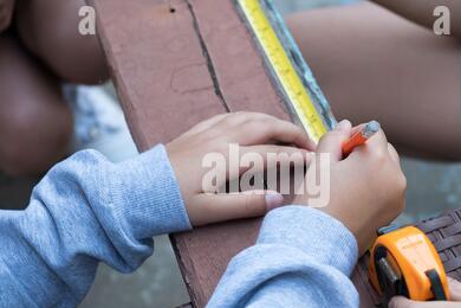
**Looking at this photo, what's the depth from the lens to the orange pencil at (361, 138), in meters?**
About 0.971 m

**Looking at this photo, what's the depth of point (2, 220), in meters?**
About 1.014 m

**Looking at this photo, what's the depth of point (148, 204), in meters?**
About 0.975 m

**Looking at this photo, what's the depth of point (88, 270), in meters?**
About 1.017 m

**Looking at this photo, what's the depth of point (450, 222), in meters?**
About 1.015 m

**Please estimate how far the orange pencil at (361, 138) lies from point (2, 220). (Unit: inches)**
About 13.3 in

